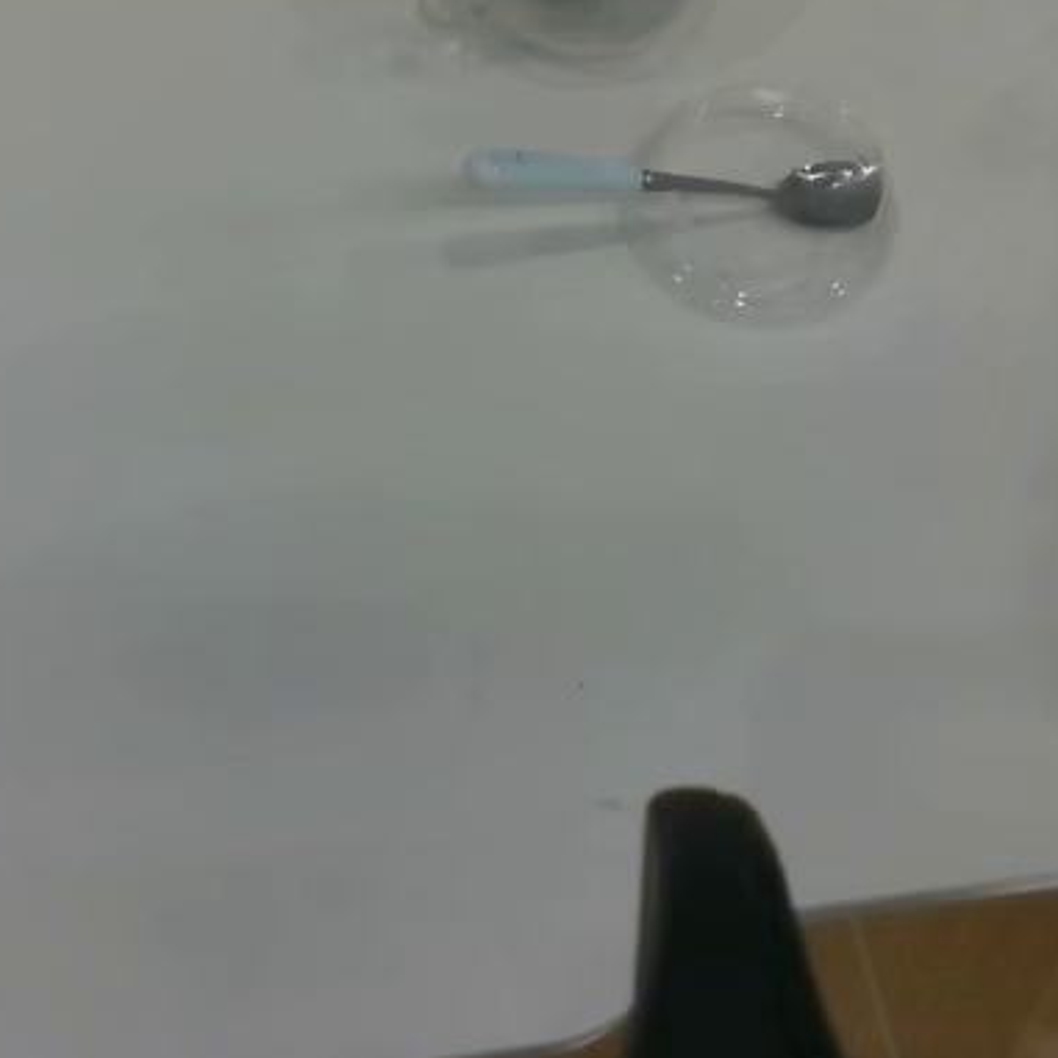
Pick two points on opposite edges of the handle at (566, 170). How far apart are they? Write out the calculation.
Physical span ≈ 5.8 cm
Endpoints: (465, 168), (642, 172)
Apparent span = sqrt((642 - 465)^2 + (172 - 168)^2) = 177 px
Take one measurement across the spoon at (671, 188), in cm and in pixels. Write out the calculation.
Physical span ≈ 13.1 cm
Endpoints: (475, 183), (881, 194)
Apparent span = sqrt((881 - 475)^2 + (194 - 183)^2) = 406 px
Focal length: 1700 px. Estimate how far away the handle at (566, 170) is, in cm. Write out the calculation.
Depth = focal length * physical span / apparent span = 1700 * 5.8 / 177 = 55.7 cm
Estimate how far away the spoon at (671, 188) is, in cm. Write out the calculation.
Depth = focal length * physical span / apparent span = 1700 * 13.1 / 406 = 54.9 cm
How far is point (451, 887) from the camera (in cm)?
46.1
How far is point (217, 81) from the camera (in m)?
0.571
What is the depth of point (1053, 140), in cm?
57.3
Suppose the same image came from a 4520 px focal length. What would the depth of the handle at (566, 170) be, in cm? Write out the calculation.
Depth = focal length * physical span / apparent span = 4520 * 5.8 / 177 = 148.1 cm
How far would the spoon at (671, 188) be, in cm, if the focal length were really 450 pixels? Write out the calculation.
Depth = focal length * physical span / apparent span = 450 * 13.1 / 406 = 14.5 cm
